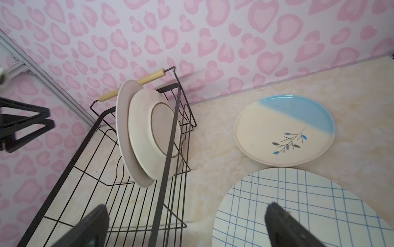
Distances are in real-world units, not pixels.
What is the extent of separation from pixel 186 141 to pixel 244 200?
24.0 cm

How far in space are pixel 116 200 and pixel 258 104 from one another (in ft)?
1.63

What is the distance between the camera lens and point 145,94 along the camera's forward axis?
1.204 ft

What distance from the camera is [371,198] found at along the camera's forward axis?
10.72 inches

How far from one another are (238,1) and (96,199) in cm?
69.2

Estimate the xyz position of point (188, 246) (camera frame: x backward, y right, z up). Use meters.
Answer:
(-0.320, -0.019, -0.229)

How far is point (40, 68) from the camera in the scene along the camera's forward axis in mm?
661

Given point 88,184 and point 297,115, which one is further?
point 88,184

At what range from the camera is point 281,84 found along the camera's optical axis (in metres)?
0.51

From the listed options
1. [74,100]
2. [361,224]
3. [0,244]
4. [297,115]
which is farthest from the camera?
[74,100]

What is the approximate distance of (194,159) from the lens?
452mm

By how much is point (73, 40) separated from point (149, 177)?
1.892 ft

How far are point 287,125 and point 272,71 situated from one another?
8.32 inches

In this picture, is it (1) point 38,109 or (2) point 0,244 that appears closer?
(1) point 38,109

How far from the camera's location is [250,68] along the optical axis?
1.756ft

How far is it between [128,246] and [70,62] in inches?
26.78

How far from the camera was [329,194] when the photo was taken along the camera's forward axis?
288mm

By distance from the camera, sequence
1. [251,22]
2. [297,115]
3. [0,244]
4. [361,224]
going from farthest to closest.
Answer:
[0,244] > [251,22] > [297,115] > [361,224]

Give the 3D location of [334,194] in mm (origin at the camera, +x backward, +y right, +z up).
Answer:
(-285, 229, -110)

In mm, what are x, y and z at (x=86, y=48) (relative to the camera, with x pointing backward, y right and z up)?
(-574, -424, 267)

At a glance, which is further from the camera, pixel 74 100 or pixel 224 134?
pixel 74 100

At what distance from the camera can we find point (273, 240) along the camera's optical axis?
0.282 feet

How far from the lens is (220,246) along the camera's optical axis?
0.29 meters
